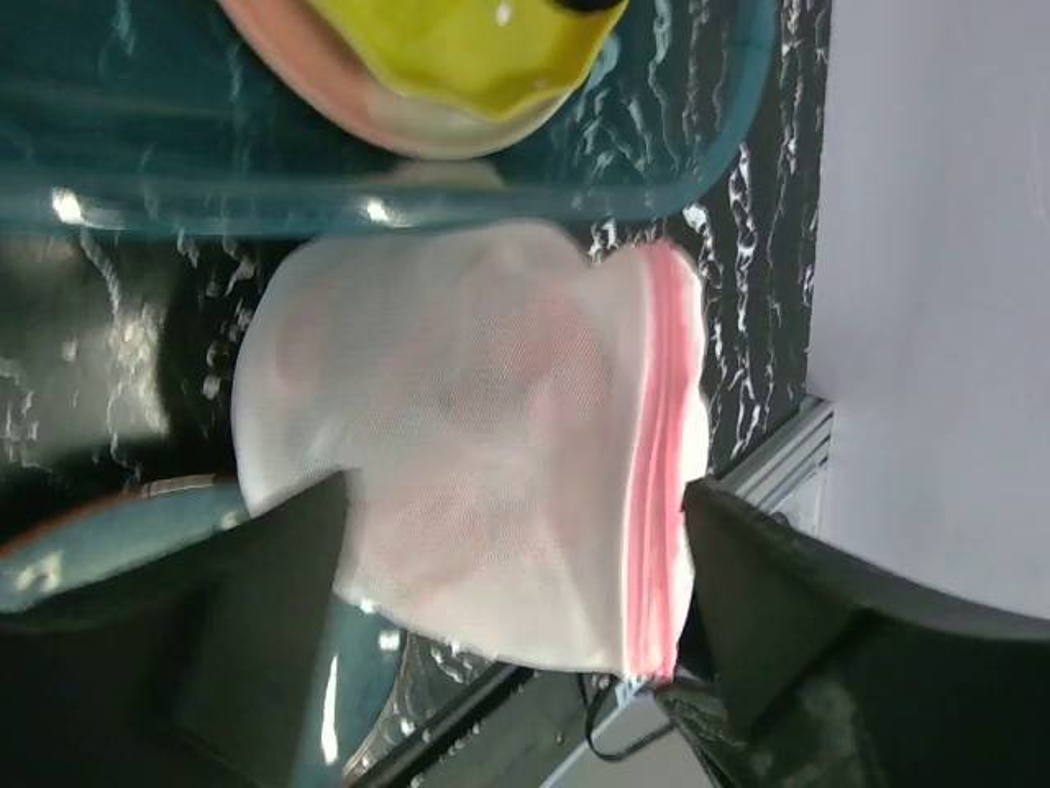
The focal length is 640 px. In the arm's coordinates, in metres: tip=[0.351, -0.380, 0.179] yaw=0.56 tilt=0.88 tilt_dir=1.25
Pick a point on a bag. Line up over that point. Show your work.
Bag: pixel (461, 444)
Going straight down, the gripper lands at: (366, 403)
Gap right in the image ≈ 0.015 m
Gap up in the image ≈ -0.008 m
Image right, in the arm's axes = (cos(yaw), sin(yaw)) = (cos(0.56), sin(0.56)) = (0.847, 0.531)
Image up, in the arm's axes = (-sin(yaw), cos(yaw)) = (-0.531, 0.847)
Move = gap right · image right + gap up · image up = 0.015 · (0.847, 0.531) + (-0.008) · (-0.531, 0.847) = (0.017, 0.001) m
Target = tip + move = (0.351, -0.380) + (0.017, 0.001) = (0.368, -0.379) m
Length of the move = √(0.017² + 0.001²) = 0.017 m
Lined up before moving (within 0.02 m)? 0.017 < 0.02, so yes
